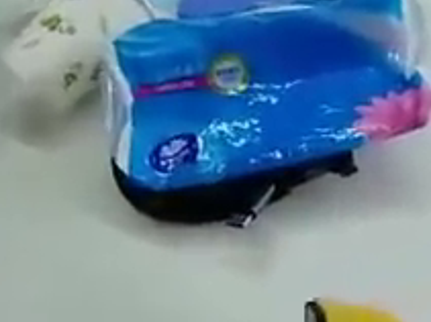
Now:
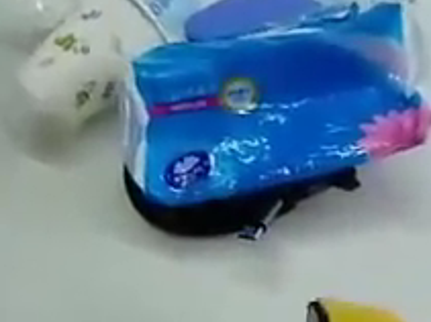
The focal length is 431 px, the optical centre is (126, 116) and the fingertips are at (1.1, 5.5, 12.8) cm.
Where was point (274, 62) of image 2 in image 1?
[265, 39]
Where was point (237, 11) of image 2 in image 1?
out of view
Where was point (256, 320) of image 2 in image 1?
[249, 310]
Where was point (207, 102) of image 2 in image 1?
[194, 83]
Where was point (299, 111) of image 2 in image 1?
[291, 91]
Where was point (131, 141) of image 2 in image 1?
[115, 124]
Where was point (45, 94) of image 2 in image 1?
[31, 76]
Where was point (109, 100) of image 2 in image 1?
[96, 82]
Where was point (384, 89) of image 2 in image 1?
[382, 69]
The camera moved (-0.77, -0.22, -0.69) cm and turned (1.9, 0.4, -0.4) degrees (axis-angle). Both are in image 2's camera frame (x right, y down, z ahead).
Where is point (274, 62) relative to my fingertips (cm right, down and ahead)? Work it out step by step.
Same point in image 1: (265, 39)
Lens distortion: small
Without the rotation = (265, 39) rotated by (-1.9, -0.4, 0.4) degrees = (261, 55)
Disparity in x = 261 − 274 = -13 px
Pixels from centre = 261 − 126 = 135 px
Depth = (focal length × move right − pixels from centre × move ahead) ÷ disparity = (431 × (-0.77) − 135 × (-0.69)) ÷ (-13) = (-331.87 − (-93.15)) ÷ (-13) = -238.72 ÷ (-13) = 18.4 cm
Right of the camera ≈ 6.6 cm
Down from the camera ≈ -2.4 cm
From the fingertips = (right, down, depth) − fingertips = (6.6, -2.4, 18.4) − (1.1, 5.5, 12.8) = (5.5, -7.9, 5.6) cm
Is that point where the fingertips would close? no
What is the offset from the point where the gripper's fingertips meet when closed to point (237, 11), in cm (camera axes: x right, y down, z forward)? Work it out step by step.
Same point in image 1: out of view, so can't triangulate
Estimated depth ≈ 30.4 cm
Right of the camera ≈ 8.2 cm
Down from the camera ≈ -7.8 cm
From the fingertips = (right, down, depth) − fingertips = (8.2, -7.8, 30.4) − (1.1, 5.5, 12.8) = (7.1, -13.3, 17.6) cm
Is that point where the fingertips would close? no
